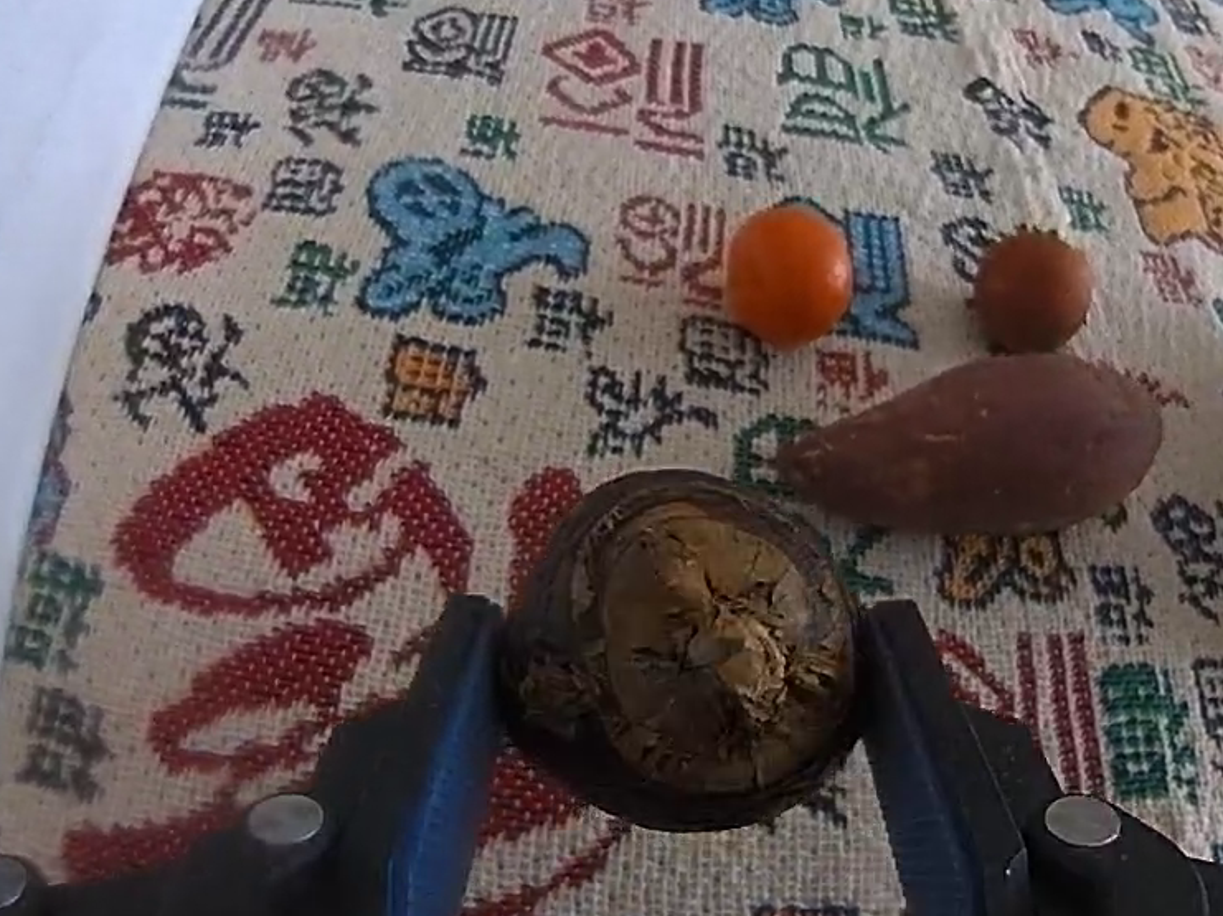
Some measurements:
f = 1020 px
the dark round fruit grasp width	1.5 inches
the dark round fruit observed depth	3.7 inches
